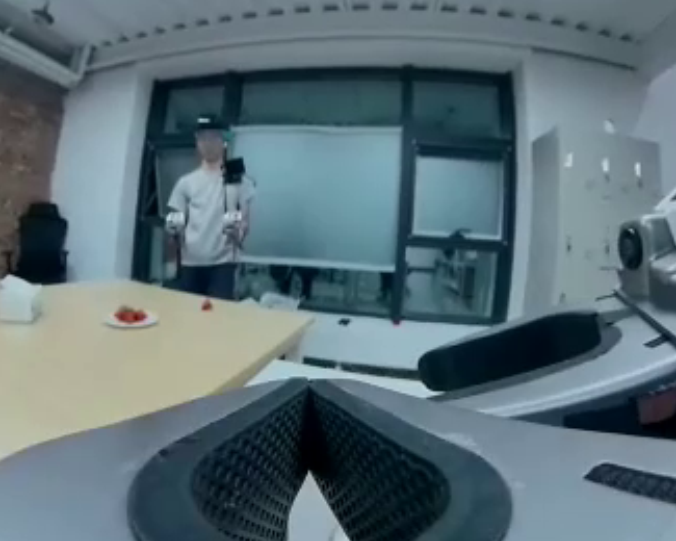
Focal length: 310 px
Question: between the point at (489, 308) and the point at (496, 32) which is further from camera
Answer: the point at (489, 308)

Question: how about the point at (560, 244), is it farther than 3 metres from the camera
Yes or no?
Answer: no

Question: Which is the more distant of the point at (352, 107) and the point at (531, 281)?
Answer: the point at (352, 107)

Question: Give the depth of the point at (500, 308) relative to the camera. Give it in metres.
Answer: 2.56 metres

Question: Quick one: depth of the point at (240, 344) in metres?
Answer: 0.75 metres

Question: What distance separates the point at (560, 244) from the point at (496, 32) in metres?
Answer: 1.68 metres

Question: I want to know how far the point at (500, 308) is from the point at (352, 107). Give it in metres.
Answer: 2.15 metres

